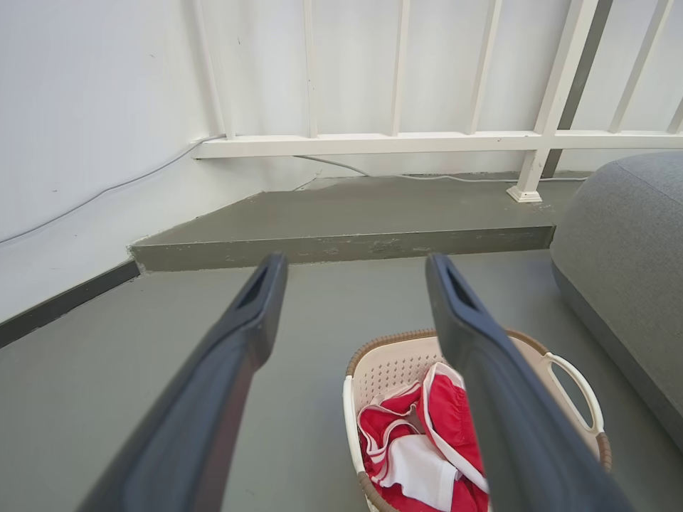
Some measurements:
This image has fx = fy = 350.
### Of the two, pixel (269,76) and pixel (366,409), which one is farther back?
My answer is pixel (269,76).

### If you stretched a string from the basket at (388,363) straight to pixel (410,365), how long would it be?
Roughly 0.036 m in a straight line.

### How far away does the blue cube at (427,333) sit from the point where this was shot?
I can't see the blue cube here.

